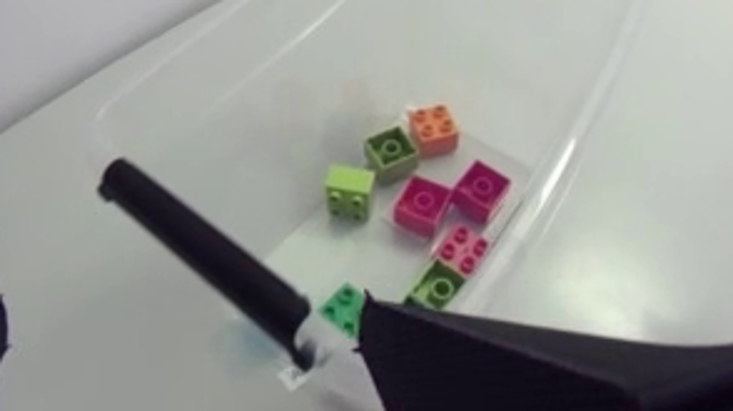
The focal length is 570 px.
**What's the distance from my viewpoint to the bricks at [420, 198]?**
The depth is 39.7cm.

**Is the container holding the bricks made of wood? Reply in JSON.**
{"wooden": false, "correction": "The container looks like clear plastic."}

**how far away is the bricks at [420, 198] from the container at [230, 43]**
That's roughly 17.7cm.

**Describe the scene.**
Several colorful toy building bricks lie in a clear plastic container on a pale surface. Some are upright, while others are tipped over or upside down. Dark parts of what is likely the gripper reach in from the edge of the view.

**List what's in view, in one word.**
Bricks

